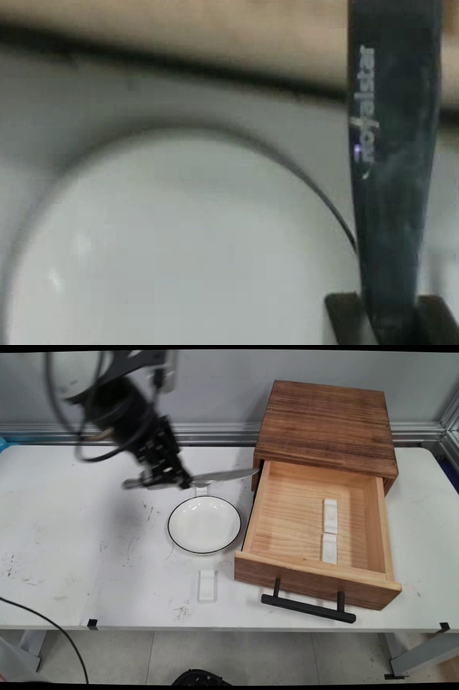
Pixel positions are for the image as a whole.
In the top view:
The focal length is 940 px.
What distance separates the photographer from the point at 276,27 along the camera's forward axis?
375mm

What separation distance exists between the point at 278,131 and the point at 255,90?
0.024 metres

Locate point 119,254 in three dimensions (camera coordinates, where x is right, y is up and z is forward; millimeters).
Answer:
(-54, -41, 469)

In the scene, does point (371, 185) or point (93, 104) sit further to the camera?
point (93, 104)

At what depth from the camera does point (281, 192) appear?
0.462 meters

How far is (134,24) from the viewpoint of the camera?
1.252 ft

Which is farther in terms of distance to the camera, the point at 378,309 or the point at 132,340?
the point at 132,340

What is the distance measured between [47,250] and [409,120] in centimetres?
32.4

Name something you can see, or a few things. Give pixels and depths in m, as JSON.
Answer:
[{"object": "knife", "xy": [394, 99], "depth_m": 0.167}, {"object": "plate", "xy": [183, 291], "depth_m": 0.465}]

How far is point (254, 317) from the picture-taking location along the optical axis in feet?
1.507

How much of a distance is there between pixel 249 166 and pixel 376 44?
0.977ft

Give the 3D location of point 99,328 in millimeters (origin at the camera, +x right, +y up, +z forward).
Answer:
(-64, -77, 465)

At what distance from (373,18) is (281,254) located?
30.3cm

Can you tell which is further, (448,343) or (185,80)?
(185,80)

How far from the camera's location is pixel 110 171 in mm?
470

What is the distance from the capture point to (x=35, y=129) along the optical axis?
48.8 centimetres

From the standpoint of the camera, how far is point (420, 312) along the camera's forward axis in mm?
169

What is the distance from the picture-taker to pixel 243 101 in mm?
475
